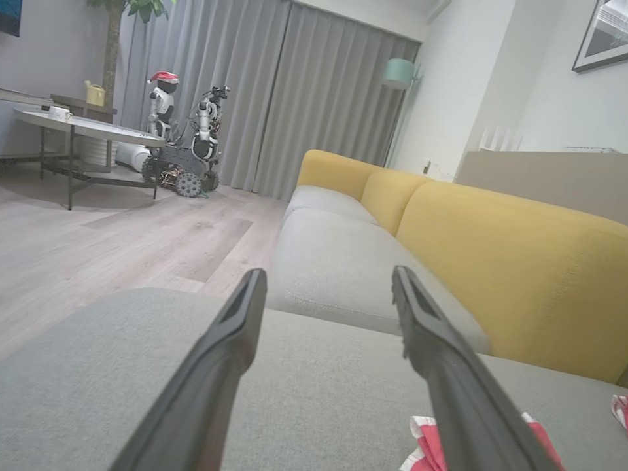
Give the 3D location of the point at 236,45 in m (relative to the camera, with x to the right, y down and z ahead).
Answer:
(-0.810, -1.993, 3.443)

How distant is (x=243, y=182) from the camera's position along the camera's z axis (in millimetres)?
3754

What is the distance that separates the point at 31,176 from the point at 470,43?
310.1 cm

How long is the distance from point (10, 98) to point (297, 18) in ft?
8.725

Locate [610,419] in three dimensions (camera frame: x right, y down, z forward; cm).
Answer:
(44.7, 27.8, 43.5)

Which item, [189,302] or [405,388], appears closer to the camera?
[405,388]

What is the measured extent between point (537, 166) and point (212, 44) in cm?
339.3

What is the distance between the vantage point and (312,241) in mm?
1070

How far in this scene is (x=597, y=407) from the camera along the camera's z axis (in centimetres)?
46.1

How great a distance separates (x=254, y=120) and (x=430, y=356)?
150.74 inches

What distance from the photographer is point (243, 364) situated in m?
0.081

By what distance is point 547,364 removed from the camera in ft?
2.279

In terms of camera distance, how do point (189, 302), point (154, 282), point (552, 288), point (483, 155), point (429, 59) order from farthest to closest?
point (429, 59), point (483, 155), point (154, 282), point (552, 288), point (189, 302)

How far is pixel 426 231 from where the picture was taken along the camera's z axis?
4.546 feet

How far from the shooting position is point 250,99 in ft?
11.704

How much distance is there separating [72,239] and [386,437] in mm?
1603

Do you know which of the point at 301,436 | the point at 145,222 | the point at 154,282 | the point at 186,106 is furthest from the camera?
the point at 186,106

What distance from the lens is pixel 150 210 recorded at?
2105mm

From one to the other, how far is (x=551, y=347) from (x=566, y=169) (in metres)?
0.740

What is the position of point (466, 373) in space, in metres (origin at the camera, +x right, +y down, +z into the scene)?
(0.032, 0.029, 0.063)

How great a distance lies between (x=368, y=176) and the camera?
2881mm

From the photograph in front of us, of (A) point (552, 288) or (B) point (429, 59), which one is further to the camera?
(B) point (429, 59)

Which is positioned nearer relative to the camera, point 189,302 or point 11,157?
point 189,302
